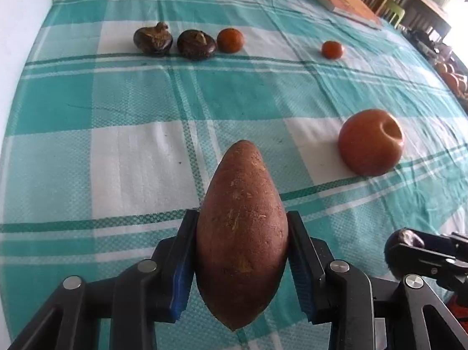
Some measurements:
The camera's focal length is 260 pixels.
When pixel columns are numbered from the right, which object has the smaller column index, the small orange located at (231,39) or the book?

the book

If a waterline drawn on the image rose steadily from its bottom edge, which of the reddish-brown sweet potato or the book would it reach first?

the reddish-brown sweet potato

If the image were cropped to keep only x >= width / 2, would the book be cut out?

no

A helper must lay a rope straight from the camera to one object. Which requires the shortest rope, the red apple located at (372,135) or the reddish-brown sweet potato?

the reddish-brown sweet potato

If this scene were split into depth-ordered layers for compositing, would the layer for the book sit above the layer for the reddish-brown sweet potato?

no

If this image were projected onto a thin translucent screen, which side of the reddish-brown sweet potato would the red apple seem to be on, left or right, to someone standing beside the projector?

right

